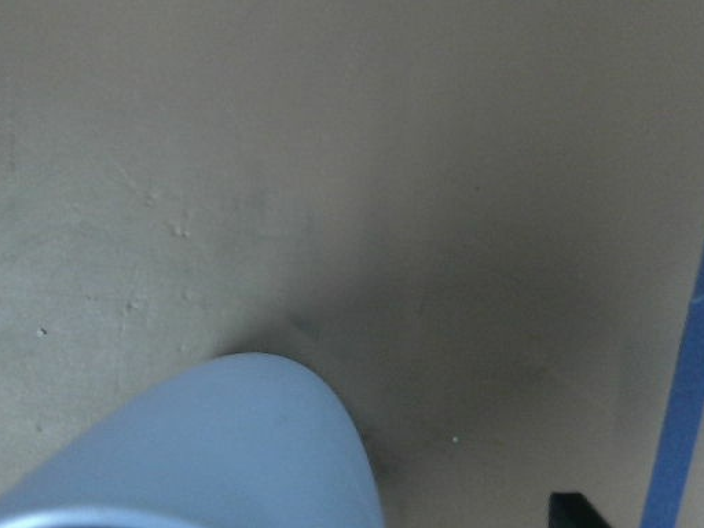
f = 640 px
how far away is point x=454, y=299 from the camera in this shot Somewhere near 17.5cm.
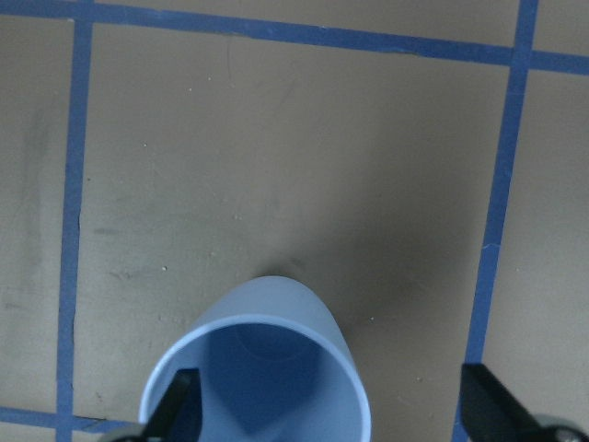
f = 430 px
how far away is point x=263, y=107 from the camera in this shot Somewhere near 23.3cm.
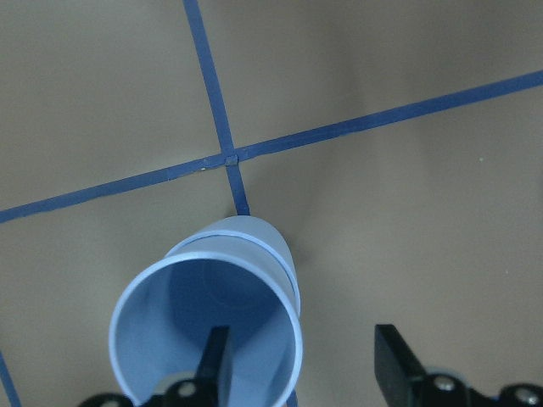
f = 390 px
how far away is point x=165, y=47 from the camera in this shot Somewhere near 28.5cm.
